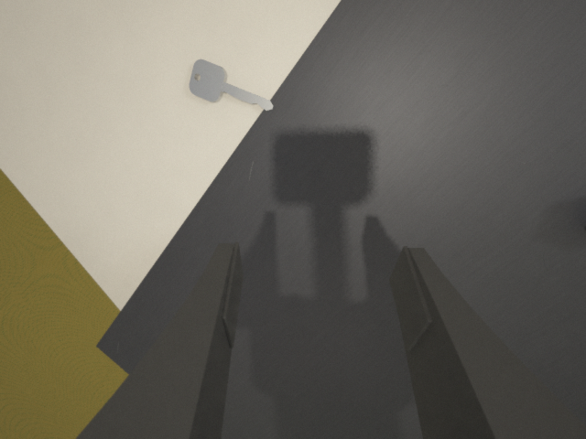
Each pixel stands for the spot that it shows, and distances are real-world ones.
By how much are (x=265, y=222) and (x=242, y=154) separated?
0.151 feet

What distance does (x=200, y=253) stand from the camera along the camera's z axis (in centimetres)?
22.0

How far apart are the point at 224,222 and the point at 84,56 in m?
0.140

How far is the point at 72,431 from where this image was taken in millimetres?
1579

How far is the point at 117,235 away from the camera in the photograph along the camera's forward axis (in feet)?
0.764

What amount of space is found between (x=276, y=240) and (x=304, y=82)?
9.7cm

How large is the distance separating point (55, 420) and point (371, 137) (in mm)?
2179

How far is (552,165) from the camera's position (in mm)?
158

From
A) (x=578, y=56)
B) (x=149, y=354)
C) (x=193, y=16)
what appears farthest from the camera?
(x=193, y=16)

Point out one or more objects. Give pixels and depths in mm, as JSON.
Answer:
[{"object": "key", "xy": [218, 85], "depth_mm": 182}]

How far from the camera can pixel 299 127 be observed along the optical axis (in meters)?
0.181

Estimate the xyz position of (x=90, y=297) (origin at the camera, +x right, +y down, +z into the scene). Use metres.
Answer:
(-0.851, 0.329, 1.300)

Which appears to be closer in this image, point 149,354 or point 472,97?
point 149,354

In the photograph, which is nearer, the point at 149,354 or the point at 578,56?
the point at 149,354

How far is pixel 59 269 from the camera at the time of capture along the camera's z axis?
1296 mm

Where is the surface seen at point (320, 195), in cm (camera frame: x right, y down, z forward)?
(1.7, -1.5, 18.9)

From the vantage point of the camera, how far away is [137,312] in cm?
24.8

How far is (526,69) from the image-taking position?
5.90 inches
